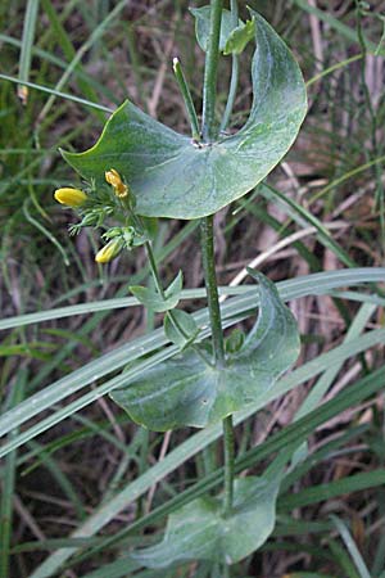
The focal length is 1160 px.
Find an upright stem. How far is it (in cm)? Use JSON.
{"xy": [212, 288], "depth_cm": 29.9}
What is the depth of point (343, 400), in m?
0.356
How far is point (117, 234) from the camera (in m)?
0.280
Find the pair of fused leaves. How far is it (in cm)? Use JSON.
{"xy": [204, 165], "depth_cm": 28.8}
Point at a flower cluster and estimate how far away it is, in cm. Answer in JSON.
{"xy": [107, 212], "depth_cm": 27.7}
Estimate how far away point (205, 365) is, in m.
0.326
